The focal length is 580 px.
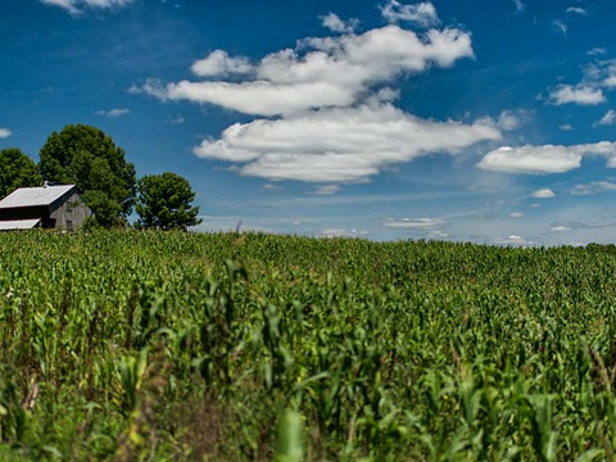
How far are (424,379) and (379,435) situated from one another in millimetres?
977

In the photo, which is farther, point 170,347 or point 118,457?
point 170,347

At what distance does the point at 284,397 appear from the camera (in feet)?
13.2

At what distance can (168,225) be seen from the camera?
200 feet

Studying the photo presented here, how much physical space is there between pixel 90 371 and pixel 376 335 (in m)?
2.57

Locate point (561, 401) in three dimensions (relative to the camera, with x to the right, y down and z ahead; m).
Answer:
(2.24, 1.50, 4.99)

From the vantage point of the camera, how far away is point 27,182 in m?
59.4

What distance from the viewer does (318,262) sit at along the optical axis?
51.6 feet

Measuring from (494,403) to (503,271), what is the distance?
14071 mm

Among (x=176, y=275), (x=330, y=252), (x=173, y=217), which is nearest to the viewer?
(x=176, y=275)

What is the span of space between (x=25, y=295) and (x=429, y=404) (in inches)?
228

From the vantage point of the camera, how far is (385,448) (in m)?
3.63

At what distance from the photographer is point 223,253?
1699cm

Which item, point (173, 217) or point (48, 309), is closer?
point (48, 309)

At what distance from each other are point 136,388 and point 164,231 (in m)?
20.3

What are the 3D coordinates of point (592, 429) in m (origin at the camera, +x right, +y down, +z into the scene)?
(2.35, 1.64, 4.68)

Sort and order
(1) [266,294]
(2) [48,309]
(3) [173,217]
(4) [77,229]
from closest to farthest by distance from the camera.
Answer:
(2) [48,309] → (1) [266,294] → (4) [77,229] → (3) [173,217]

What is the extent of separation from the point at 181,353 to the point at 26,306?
10.9ft

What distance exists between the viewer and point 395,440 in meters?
3.69

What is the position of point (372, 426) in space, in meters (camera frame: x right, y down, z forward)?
(0.40, 1.19, 3.51)

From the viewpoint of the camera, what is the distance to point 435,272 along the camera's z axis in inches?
618

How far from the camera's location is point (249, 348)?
5.17 m

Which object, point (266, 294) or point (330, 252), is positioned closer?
point (266, 294)
